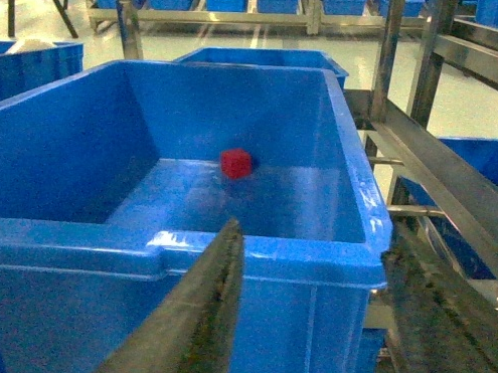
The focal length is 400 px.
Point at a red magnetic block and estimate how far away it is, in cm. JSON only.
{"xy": [235, 166], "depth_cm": 63.6}
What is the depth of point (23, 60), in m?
0.820
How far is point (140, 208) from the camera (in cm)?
55.1
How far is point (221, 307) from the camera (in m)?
0.082
